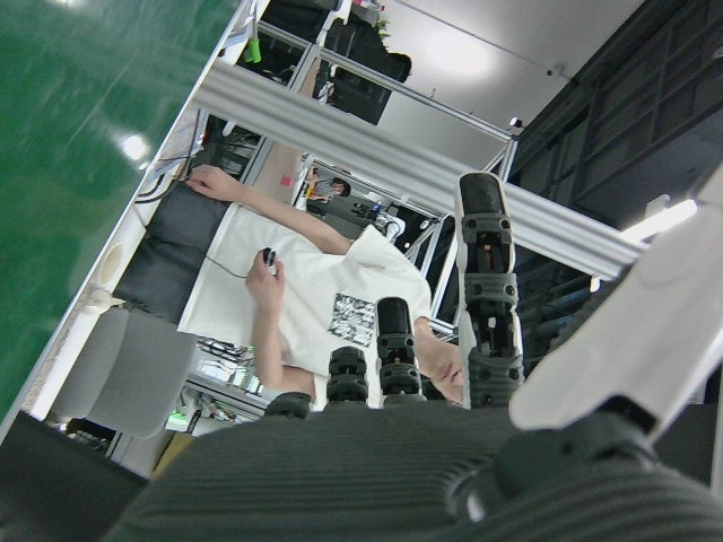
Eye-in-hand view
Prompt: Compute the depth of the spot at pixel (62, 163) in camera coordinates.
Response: 10.3 inches

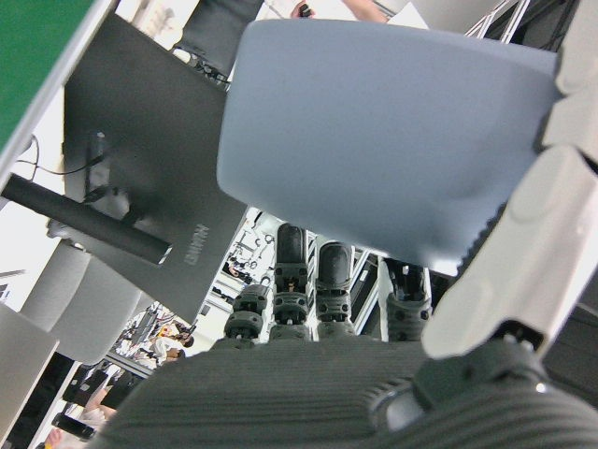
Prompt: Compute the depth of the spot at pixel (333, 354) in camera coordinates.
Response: 3.5 inches

